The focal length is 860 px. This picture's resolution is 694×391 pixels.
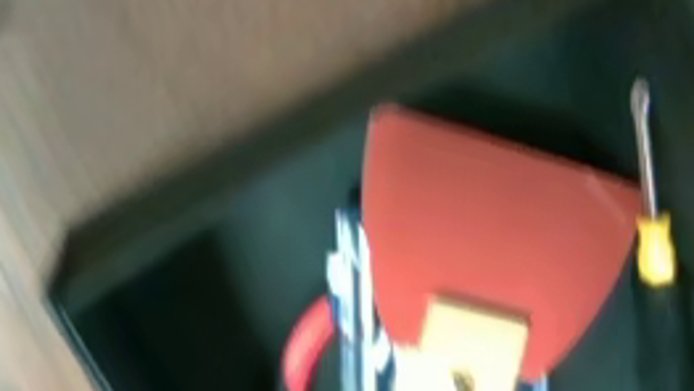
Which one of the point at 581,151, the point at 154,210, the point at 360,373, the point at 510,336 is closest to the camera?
the point at 154,210

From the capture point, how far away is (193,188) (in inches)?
9.88

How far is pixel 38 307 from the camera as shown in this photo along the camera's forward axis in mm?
286

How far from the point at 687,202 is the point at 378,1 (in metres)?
0.118

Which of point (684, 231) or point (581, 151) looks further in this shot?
point (581, 151)

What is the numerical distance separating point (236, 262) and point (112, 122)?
0.064m

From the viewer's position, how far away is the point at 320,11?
0.960 ft

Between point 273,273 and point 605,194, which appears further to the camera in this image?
point 273,273

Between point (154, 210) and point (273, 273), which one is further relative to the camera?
point (273, 273)

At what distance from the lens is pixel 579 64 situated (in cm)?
29.1

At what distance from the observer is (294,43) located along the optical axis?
29.2 centimetres

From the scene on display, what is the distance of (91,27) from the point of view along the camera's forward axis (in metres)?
0.275

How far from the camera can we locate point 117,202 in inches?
11.27

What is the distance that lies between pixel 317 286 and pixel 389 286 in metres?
0.049

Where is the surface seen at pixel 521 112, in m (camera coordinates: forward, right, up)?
(0.309, 0.059, 0.029)

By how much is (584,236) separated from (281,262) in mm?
100

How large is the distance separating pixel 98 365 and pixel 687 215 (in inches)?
7.36

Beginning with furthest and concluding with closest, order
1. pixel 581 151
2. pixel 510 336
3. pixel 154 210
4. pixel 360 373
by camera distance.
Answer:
pixel 581 151 → pixel 360 373 → pixel 510 336 → pixel 154 210

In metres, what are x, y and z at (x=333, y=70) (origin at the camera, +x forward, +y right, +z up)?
(0.297, -0.005, 0.043)

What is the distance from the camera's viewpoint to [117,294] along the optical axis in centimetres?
28.4

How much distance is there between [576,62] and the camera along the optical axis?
292 millimetres

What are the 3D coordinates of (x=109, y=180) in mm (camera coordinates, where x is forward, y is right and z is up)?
(284, -81, 5)

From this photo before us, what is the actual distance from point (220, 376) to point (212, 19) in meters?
0.124
